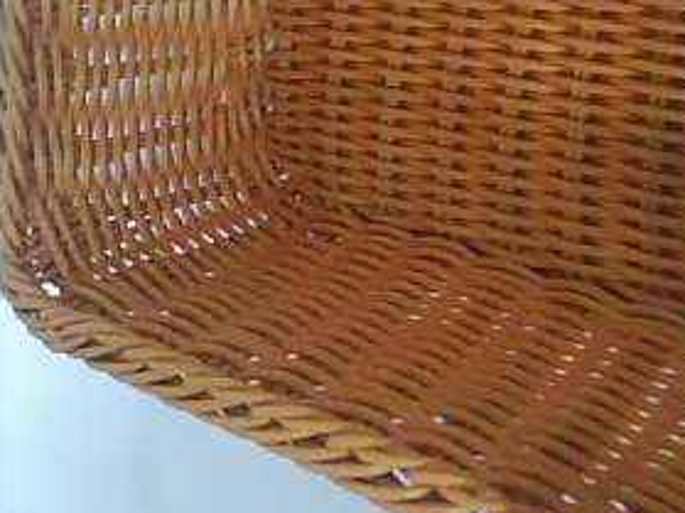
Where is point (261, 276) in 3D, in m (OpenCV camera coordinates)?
(-0.022, 0.006, 0.353)

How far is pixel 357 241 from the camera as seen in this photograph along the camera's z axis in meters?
0.361

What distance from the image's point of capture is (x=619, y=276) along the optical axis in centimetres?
31.4

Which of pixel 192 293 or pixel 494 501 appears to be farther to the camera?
pixel 192 293

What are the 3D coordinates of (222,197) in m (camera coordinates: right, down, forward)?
(-0.037, -0.018, 0.389)

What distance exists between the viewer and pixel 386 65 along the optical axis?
1.170ft

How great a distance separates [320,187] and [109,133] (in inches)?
2.54

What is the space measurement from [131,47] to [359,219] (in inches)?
3.31

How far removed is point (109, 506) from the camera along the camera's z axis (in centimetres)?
48.8

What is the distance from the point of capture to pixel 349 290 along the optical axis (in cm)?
33.8

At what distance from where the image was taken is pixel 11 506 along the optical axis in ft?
1.748

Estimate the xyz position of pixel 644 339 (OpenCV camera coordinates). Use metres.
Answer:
(0.073, 0.020, 0.302)

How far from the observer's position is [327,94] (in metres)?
0.372

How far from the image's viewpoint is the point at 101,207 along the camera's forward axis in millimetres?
369

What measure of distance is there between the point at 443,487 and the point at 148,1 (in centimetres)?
17.8

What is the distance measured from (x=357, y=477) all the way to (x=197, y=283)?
0.096 meters

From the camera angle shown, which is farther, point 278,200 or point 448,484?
point 278,200

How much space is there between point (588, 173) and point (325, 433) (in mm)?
94

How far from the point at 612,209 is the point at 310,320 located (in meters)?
0.083

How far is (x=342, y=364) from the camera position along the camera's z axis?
30.7 centimetres

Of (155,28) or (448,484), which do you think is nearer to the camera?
(448,484)
